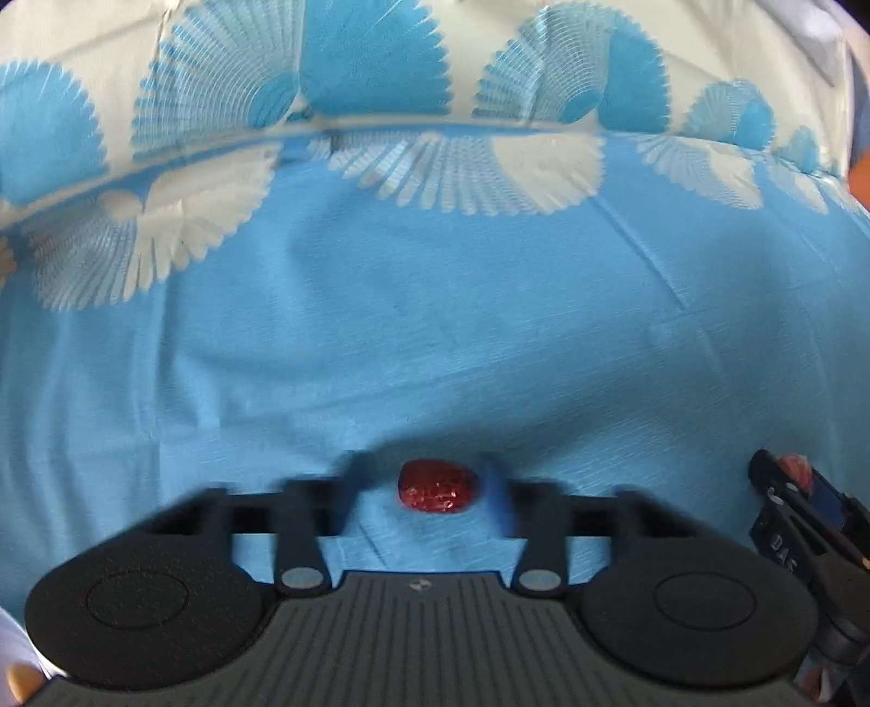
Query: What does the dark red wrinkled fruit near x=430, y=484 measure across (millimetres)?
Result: 20 mm.
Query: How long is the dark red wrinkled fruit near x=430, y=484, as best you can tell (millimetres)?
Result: 30 mm.
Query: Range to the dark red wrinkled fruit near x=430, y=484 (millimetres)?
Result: 147 mm.
